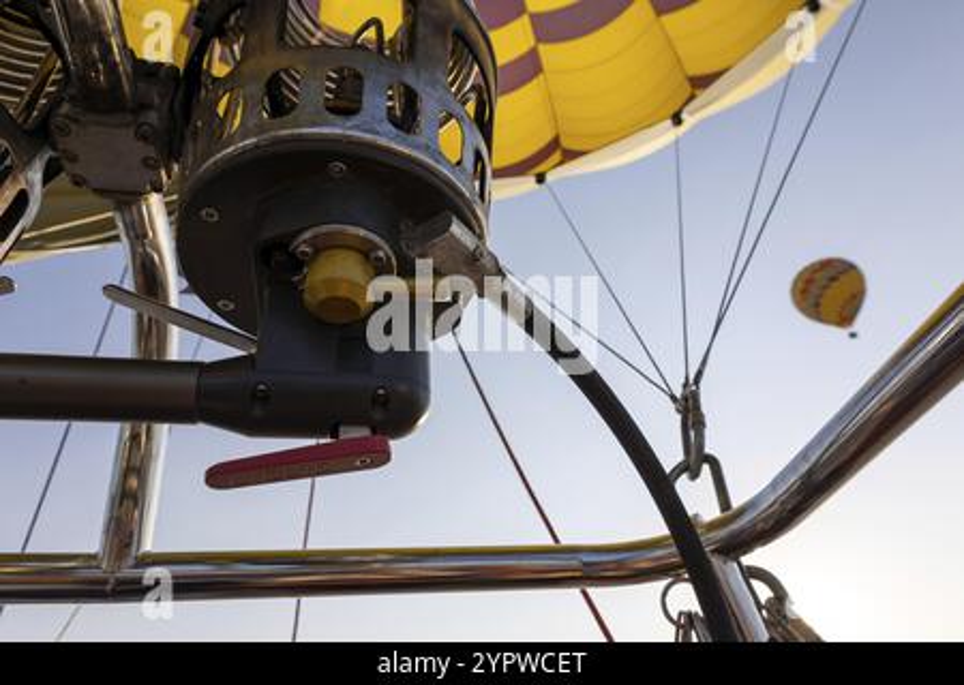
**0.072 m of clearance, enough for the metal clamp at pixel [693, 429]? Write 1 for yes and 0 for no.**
1

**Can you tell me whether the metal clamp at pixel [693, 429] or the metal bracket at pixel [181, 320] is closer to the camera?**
The metal bracket

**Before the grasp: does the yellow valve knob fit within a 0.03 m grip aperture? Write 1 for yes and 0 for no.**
0

